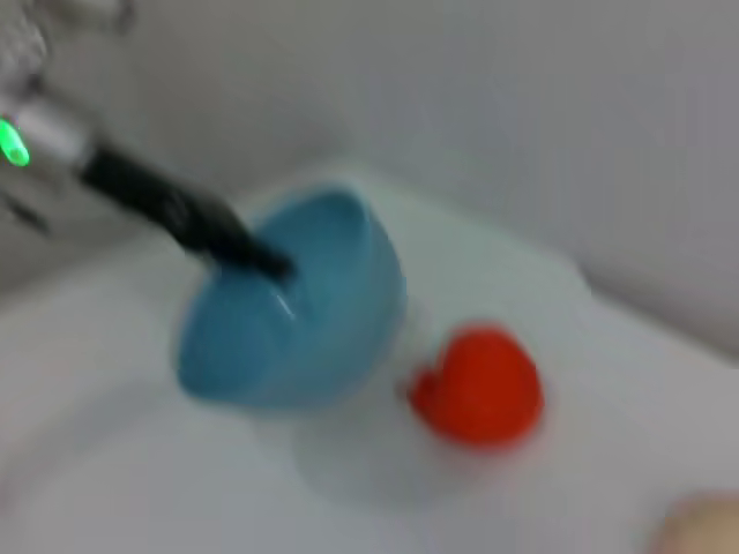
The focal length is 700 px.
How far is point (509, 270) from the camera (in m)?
0.567
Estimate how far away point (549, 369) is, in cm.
46.5
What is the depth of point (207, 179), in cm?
120.1
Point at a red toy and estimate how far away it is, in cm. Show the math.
Position in the image: (480, 398)
Opposite edges: (441, 434), (524, 351)
Size in the image = √((524 - 441)² + (434 - 351)²) = 117 px
Physical size ≈ 7.2 cm
Distance = focal length × physical size / size in the image = 700 × 7.2 / 117 = 43.1 cm
